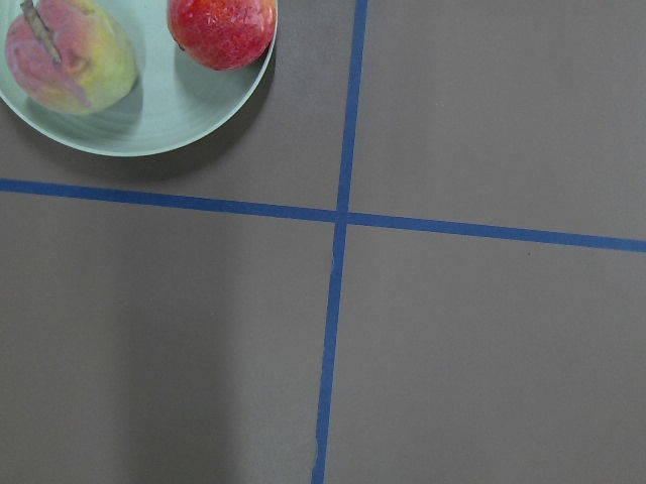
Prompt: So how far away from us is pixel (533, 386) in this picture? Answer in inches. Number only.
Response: 16.1

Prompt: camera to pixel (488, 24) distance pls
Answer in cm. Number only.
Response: 41.2

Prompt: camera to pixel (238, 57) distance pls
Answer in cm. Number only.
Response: 34.2

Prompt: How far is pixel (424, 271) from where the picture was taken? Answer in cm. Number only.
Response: 40.2

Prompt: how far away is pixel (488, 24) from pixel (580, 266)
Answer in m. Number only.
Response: 0.231

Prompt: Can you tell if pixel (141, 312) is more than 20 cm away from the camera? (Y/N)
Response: Y

